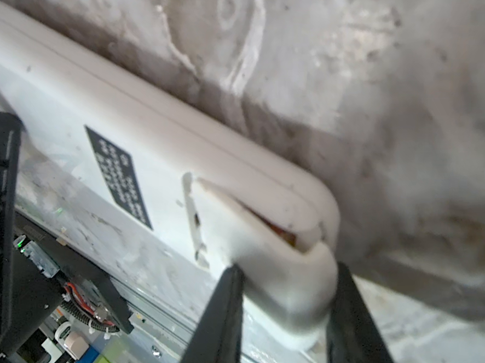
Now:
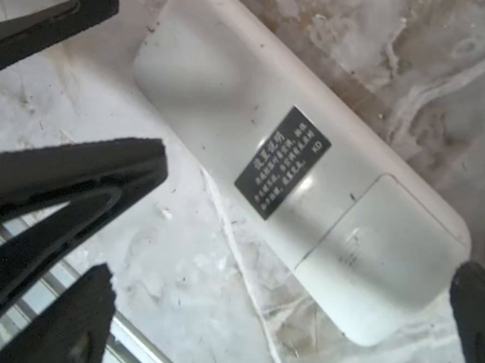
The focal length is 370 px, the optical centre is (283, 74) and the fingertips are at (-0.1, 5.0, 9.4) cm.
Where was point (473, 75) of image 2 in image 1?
[257, 40]
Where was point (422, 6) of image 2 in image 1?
out of view
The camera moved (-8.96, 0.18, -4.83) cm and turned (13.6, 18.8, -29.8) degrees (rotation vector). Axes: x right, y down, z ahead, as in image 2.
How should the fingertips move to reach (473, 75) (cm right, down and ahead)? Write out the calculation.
Match in image 1: (257, 40)
Lens distortion: small
Corrected for the turn = (257, 40) rotated by (-13.6, -18.8, 29.8) degrees = (132, 84)
Disparity in x = 132 - 473 = -341 px
Pixels from centre = 132 - 283 = -151 px
Depth = (focal length · move right - pixels from centre · move ahead) / disparity = (370 · (-8.96) - (-151) · (-4.83)) / (-341) = (-3315.2 - 729.33) / (-341) = -4044.53 / (-341) = 11.9 cm
Right of the camera = (x - centre x) · depth / focal length = (473 - 283) · 11.9 / 370 = 6.1 cm
Down from the camera = (y - centre y) · depth / focal length = (75 - 74) · 11.9 / 370 = 0.0 cm
Offset = (right, down, depth) - fingertips = (6.1, 0.0, 11.9) - (-0.1, 5.0, 9.4) = (6.2, -5.0, 2.5) cm
If I closed now, would that point be between the fingertips? no
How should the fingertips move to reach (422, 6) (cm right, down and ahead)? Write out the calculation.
Match in image 1: out of view, so can't triangulate
Depth ≈ 12.3 cm
Right of the camera ≈ 4.6 cm
Down from the camera ≈ -2.1 cm
Offset = (right, down, depth) - fingertips = (4.6, -2.1, 12.3) - (-0.1, 5.0, 9.4) = (4.7, -7.1, 2.9) cm
If I closed now, would that point be between the fingertips? no
